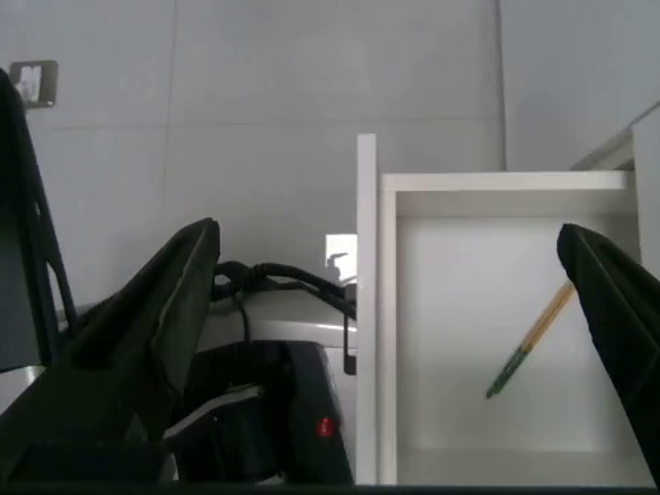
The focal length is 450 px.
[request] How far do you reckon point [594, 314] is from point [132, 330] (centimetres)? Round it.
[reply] ~10 centimetres.
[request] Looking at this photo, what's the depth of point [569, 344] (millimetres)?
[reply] ~537 millimetres.
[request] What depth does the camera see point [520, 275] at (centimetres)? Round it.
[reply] ~55 centimetres.
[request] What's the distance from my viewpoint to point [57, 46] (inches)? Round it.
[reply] ~47 inches.
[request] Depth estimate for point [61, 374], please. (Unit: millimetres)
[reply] ~76 millimetres.
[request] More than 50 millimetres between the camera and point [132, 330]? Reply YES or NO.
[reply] YES.
